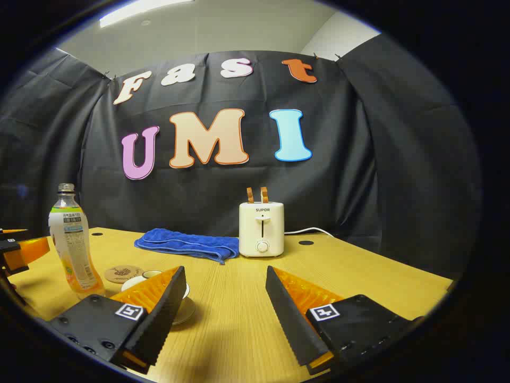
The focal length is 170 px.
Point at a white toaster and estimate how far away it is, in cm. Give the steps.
Pixel: (261, 216)
Edge pixels: (239, 229), (283, 229)
Apparent span = 283 - 239 = 44 px
True span ≈ 11.8 cm
Distance = focal length × true span / apparent span = 170 × 11.8 / 44 = 45.6 cm
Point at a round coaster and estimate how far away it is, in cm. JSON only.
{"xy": [124, 272], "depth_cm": 28.0}
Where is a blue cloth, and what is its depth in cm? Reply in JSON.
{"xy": [163, 241], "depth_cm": 49.8}
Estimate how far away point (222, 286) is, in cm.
28.1
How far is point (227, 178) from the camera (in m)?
0.76
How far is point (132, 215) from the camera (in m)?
0.80
